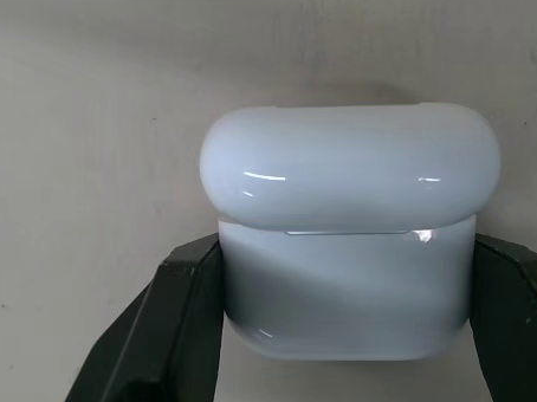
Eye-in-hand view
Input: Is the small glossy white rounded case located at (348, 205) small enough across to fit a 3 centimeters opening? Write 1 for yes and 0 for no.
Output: 0
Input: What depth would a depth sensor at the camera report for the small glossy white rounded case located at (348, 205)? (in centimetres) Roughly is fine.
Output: ~8 centimeters
